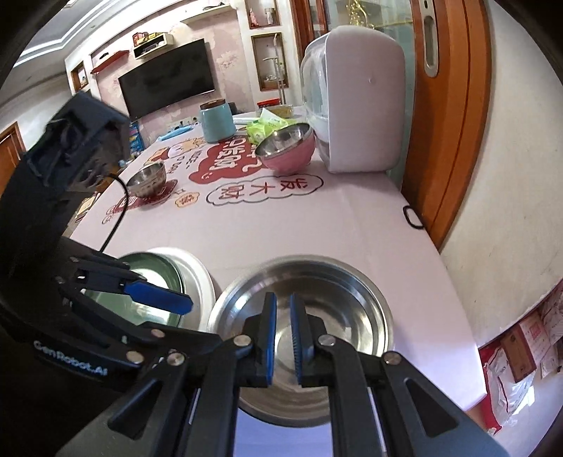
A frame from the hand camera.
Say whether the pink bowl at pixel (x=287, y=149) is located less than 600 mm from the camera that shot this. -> yes
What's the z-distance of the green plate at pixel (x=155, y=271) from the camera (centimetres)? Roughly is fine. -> Somewhere near 24 cm.
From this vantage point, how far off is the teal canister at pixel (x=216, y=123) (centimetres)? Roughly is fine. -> The depth is 58 cm.
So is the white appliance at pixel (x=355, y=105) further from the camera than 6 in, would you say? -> yes
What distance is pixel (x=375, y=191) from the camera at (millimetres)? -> Maybe 345 mm.
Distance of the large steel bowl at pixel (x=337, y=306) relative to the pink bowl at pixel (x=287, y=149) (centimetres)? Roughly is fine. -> roughly 27 cm
